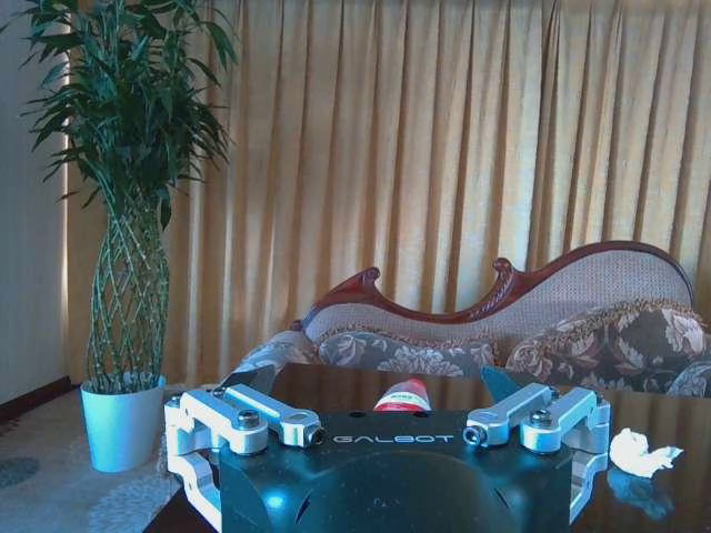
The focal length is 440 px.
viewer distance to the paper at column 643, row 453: 1.5 feet
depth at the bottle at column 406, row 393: 1.6 feet
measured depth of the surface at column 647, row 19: 7.6 feet
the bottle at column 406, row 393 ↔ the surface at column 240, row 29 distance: 8.3 feet
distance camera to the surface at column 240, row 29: 7.9 feet
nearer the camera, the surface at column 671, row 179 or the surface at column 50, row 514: The surface at column 50, row 514
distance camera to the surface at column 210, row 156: 7.0 feet
